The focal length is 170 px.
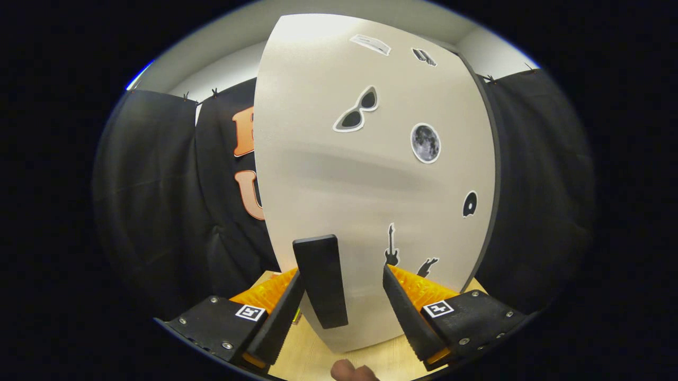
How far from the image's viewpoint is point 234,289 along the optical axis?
0.624 m

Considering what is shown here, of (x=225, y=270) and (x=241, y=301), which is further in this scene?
(x=225, y=270)

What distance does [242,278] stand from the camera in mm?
661

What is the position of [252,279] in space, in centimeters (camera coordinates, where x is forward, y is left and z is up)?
(67.4, 44.4, -45.8)

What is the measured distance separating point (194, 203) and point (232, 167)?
30.1 cm

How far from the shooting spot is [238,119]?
1.966 feet

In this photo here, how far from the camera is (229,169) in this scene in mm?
632

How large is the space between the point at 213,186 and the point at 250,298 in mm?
794

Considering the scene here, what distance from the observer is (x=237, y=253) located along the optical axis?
675 mm

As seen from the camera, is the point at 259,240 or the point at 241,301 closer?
the point at 241,301

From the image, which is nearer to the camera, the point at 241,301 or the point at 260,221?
the point at 241,301

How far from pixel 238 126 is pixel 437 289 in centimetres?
85.1

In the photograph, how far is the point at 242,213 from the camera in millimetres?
655

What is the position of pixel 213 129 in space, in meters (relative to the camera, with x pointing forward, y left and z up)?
(0.614, 0.644, 0.384)

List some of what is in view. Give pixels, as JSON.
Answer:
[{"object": "black bar handle", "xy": [321, 280]}, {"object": "shoe cabinet door", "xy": [371, 174]}]

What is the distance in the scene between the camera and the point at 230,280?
64.0 centimetres

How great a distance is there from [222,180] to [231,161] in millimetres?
110

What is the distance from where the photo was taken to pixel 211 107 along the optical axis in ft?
1.978
